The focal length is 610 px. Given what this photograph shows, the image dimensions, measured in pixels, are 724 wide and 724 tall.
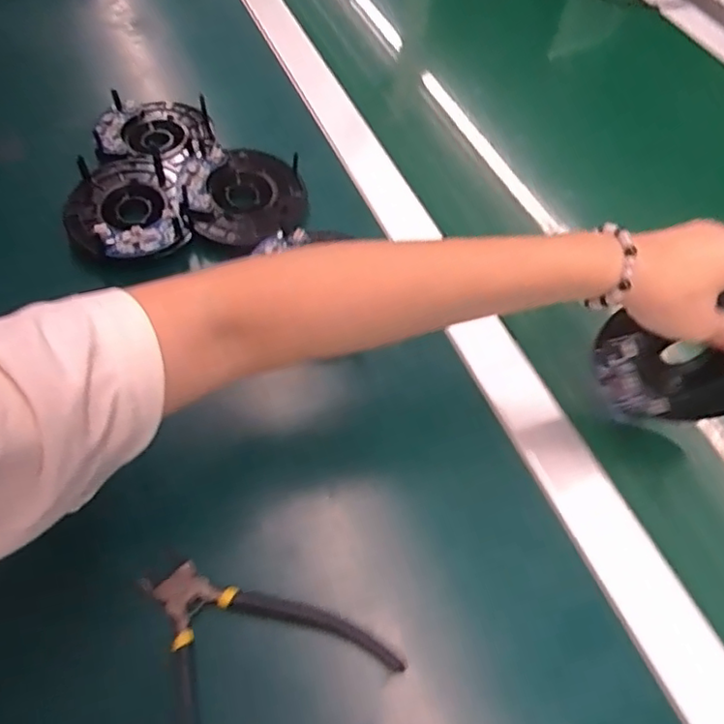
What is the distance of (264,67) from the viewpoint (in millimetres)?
753

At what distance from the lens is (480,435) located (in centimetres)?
42.5

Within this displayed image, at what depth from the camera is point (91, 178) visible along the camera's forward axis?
0.49 metres

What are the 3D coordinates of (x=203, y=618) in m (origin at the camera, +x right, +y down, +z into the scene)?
(-0.089, 0.143, 0.343)

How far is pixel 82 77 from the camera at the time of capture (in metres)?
0.64

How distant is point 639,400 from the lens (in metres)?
0.40

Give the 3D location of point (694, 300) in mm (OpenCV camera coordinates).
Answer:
(166, -31, 307)

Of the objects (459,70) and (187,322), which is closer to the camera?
(187,322)

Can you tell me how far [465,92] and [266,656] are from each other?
1.17 meters

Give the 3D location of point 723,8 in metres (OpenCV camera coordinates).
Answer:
(0.436, -0.427, 0.740)

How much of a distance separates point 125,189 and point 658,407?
1.411 feet

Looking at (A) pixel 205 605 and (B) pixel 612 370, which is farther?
(B) pixel 612 370

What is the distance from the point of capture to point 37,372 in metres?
0.24

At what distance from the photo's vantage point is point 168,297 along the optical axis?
28.9 cm

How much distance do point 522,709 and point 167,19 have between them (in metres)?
0.77

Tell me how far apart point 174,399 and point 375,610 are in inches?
6.56

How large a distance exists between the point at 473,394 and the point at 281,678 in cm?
21.7

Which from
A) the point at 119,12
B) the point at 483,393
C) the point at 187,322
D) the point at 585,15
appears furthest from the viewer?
the point at 585,15

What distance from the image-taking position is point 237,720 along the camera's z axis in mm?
326

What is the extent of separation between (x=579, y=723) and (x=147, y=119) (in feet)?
1.83

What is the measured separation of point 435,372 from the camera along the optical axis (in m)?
0.44

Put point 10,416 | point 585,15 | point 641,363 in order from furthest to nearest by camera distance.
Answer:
point 585,15, point 641,363, point 10,416

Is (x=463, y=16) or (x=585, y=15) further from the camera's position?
(x=463, y=16)
